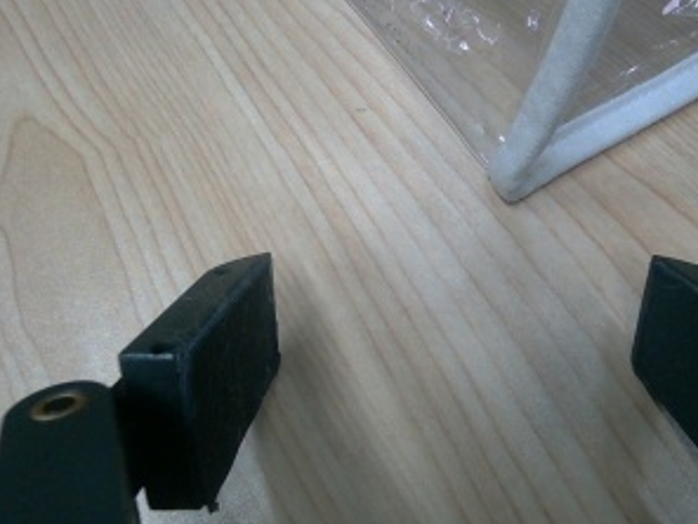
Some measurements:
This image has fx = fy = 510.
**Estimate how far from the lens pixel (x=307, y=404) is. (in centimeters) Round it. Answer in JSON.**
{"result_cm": 10}

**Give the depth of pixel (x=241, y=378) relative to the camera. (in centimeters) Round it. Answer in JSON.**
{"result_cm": 8}

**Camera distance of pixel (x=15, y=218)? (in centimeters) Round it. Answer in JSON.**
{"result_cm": 13}

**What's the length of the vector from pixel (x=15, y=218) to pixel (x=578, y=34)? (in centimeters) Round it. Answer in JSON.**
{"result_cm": 13}

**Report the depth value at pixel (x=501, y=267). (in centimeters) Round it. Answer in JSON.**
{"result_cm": 11}

